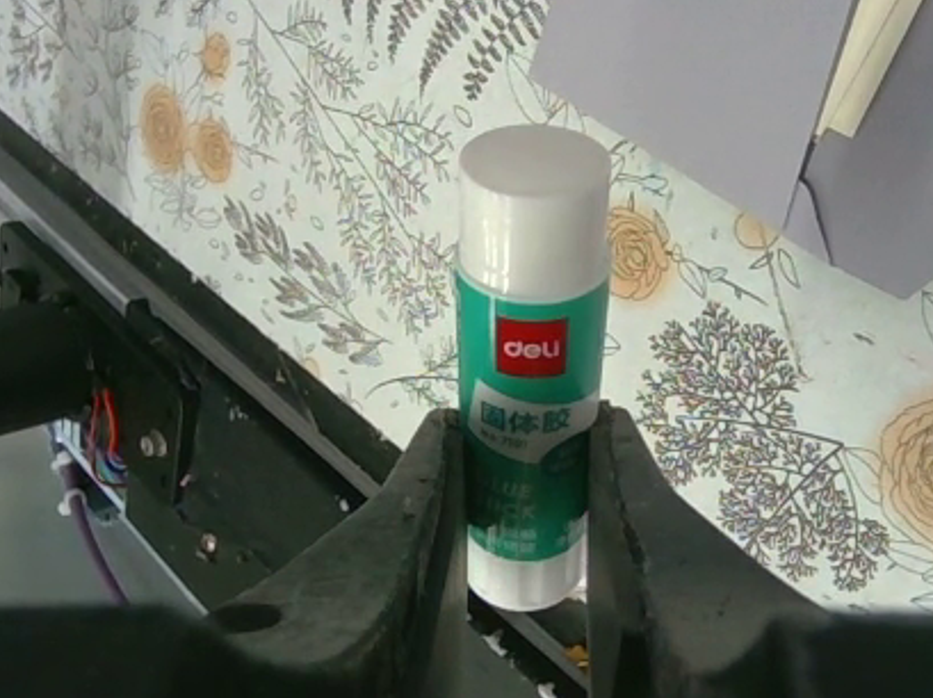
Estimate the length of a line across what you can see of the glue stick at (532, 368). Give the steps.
Real size ≈ 1.8 cm
Opposite edges: (460, 367), (601, 369)
Apparent size = √((601 − 460)² + (369 − 367)²) = 141 px
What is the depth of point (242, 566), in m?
0.451
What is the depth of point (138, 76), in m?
0.446
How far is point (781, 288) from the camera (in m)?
0.255
